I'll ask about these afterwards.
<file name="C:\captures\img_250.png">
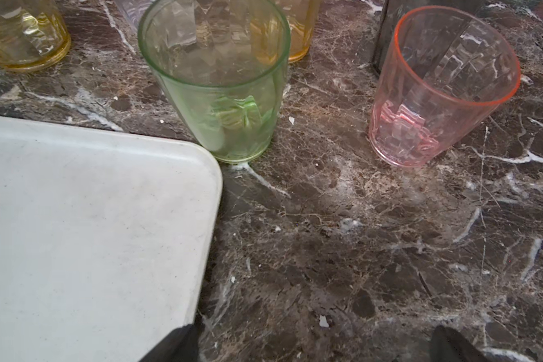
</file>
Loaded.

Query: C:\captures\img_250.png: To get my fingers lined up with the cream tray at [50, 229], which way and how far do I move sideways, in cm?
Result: 17.3 cm left
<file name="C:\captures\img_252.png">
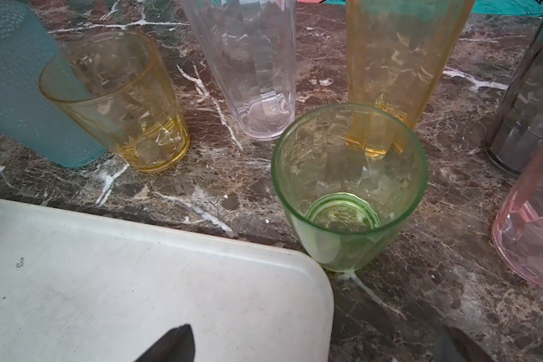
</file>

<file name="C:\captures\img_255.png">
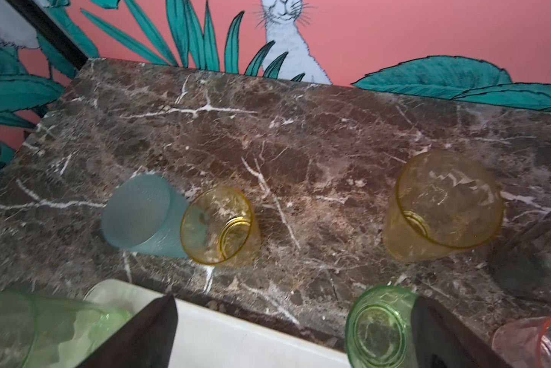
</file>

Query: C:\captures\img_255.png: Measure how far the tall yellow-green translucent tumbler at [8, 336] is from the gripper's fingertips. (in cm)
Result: 28.0 cm
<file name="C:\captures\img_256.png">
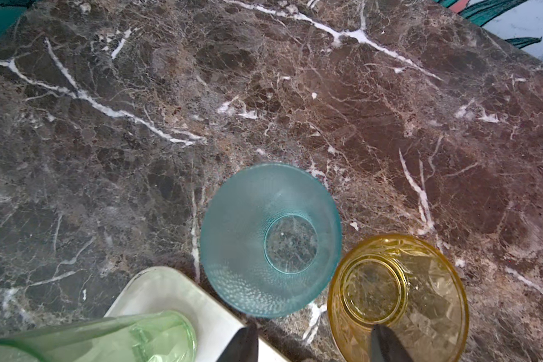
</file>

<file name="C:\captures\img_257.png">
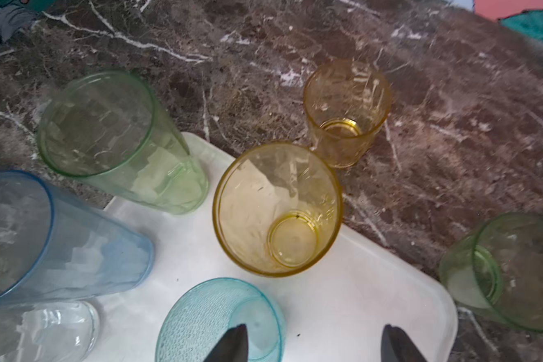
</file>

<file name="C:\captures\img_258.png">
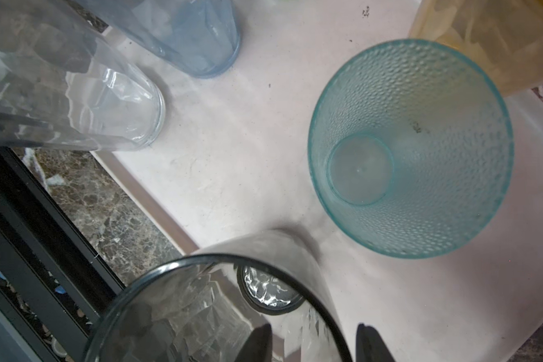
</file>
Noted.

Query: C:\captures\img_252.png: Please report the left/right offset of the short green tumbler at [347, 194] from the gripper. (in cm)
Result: 3.3 cm right
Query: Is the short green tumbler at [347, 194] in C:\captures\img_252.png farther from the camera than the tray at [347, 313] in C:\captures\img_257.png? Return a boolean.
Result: False
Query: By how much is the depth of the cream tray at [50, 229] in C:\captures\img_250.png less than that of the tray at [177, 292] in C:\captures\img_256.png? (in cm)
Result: 7.1 cm
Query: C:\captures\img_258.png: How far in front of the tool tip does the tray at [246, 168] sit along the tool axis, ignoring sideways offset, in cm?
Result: 14.2 cm
